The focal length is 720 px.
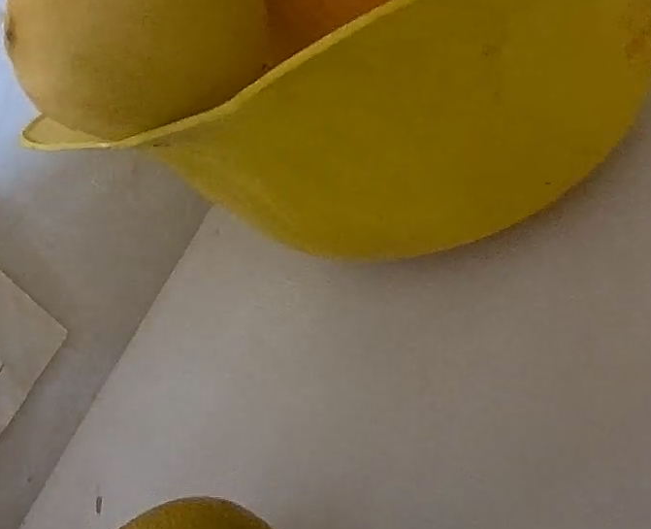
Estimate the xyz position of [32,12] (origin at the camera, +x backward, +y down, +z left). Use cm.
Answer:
(-13.3, -5.4, 5.6)

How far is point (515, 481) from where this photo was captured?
163 millimetres

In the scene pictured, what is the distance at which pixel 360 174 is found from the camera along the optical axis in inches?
6.70

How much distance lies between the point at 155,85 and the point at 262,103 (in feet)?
0.071

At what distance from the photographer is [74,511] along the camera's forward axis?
0.239 metres

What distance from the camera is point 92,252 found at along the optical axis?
276 millimetres

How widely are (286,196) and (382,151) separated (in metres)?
0.033

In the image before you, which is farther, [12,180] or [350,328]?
[12,180]

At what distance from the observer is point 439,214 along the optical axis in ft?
0.618

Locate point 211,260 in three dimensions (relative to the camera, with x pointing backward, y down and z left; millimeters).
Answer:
(-290, -2, 46)

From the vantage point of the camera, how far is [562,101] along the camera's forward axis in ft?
0.546

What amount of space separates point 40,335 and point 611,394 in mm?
202

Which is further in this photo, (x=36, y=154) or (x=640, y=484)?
(x=36, y=154)

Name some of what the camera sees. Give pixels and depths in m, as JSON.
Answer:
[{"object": "bowl", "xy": [428, 130], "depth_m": 0.158}]

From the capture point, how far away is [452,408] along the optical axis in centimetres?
18.6

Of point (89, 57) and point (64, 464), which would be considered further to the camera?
point (64, 464)

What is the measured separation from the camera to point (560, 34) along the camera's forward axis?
151mm

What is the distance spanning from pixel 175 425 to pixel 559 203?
0.146m
